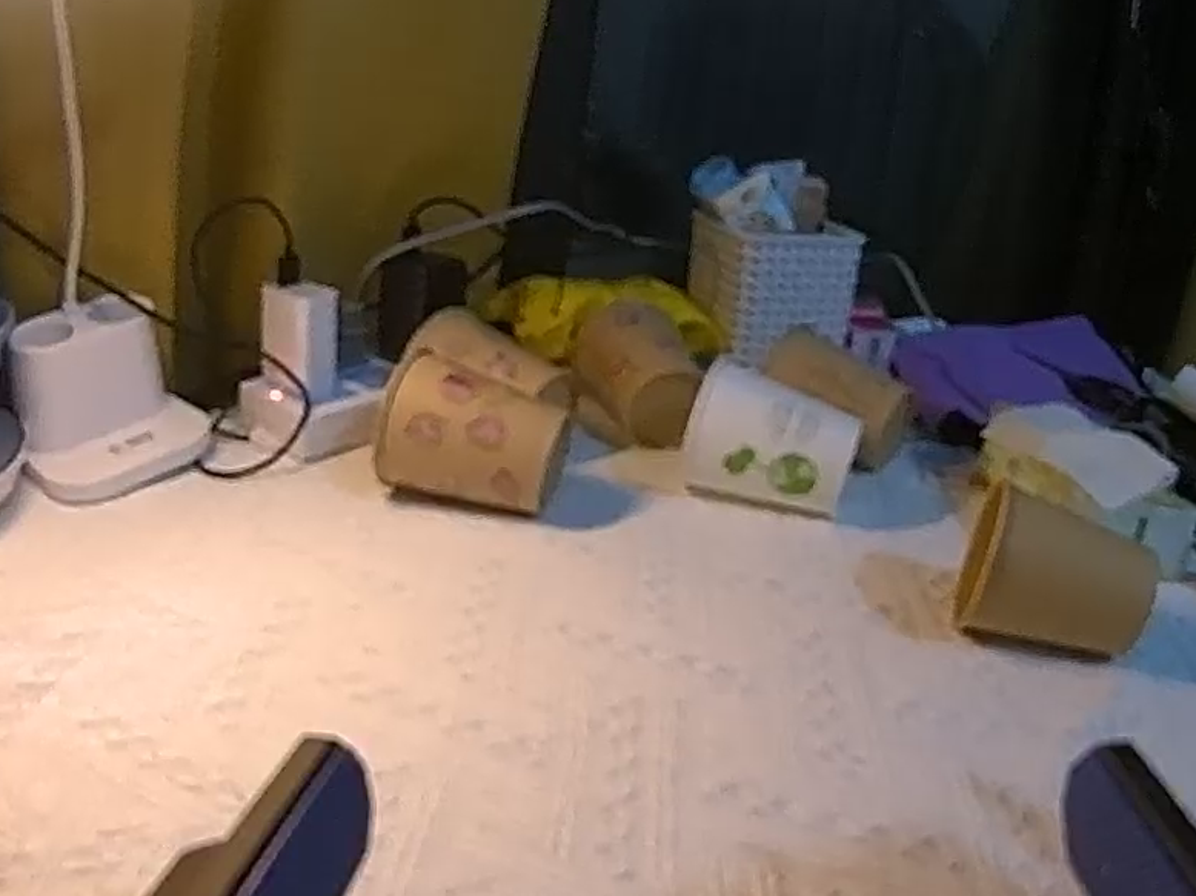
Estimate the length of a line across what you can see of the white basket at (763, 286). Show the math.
Actual span ≈ 12.1 cm
Edges: (688, 286), (854, 302)
Span in the image = √((854 - 688)² + (302 - 286)²) = 167 px
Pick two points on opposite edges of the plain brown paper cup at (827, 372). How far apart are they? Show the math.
Actual span ≈ 9.6 cm
Edges: (787, 333), (900, 444)
Span in the image = √((900 - 787)² + (444 - 333)²) = 158 px
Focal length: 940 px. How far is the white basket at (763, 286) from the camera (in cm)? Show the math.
Distance = focal length × actual span / span in the image = 940 × 12.1 / 167 = 68.1 cm
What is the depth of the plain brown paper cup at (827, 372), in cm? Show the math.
Distance = focal length × actual span / span in the image = 940 × 9.6 / 158 = 57.1 cm
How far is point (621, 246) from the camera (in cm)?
71.7
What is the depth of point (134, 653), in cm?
30.9
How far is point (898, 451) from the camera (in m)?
0.59
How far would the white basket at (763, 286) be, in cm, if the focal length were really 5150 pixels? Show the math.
Distance = focal length × actual span / span in the image = 5150 × 12.1 / 167 = 373.1 cm
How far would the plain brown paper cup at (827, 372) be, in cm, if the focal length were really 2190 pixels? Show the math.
Distance = focal length × actual span / span in the image = 2190 × 9.6 / 158 = 133.1 cm
